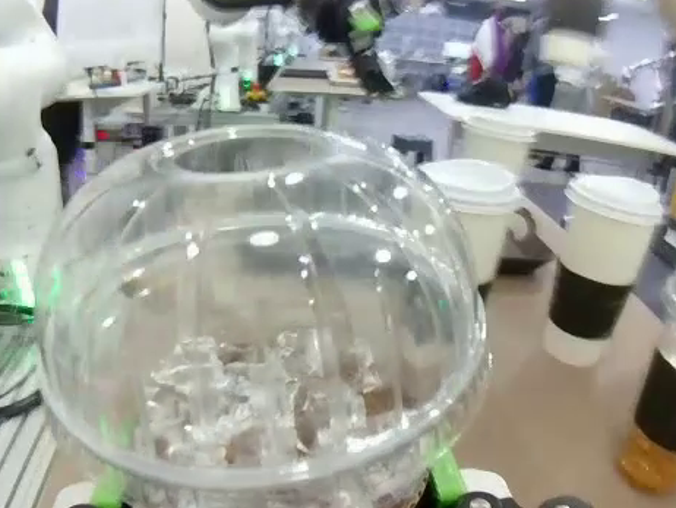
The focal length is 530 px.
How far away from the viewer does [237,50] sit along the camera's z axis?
2.190m

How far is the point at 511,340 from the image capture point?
48.9 centimetres

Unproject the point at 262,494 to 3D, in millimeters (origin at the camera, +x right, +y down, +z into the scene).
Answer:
(-12, 39, 81)

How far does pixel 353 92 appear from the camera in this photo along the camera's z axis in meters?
2.107

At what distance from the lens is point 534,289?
0.590 m

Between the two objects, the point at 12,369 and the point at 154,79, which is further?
the point at 154,79

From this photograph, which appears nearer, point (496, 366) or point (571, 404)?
point (571, 404)

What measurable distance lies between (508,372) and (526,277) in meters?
0.210

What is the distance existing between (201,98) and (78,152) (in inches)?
34.69

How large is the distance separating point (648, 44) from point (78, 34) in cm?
612.1

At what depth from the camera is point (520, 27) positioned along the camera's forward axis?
17.599ft

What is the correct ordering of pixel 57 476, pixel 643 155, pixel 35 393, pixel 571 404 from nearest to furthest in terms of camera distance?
pixel 57 476 → pixel 571 404 → pixel 35 393 → pixel 643 155

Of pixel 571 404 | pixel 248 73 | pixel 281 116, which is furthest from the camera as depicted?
pixel 248 73

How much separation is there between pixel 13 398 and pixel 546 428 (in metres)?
0.575

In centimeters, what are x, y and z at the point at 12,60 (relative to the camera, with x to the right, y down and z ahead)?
(-40.9, -24.7, 55.2)

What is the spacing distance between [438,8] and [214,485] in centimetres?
629.8

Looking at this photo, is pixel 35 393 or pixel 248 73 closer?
pixel 35 393

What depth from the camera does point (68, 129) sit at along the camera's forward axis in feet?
8.157

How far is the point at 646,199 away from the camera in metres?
0.390

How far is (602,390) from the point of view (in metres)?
0.422

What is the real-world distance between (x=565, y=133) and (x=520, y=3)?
4.413m

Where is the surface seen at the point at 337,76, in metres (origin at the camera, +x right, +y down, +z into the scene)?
(-0.002, -0.800, 2.314)

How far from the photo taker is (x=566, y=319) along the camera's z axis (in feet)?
1.456
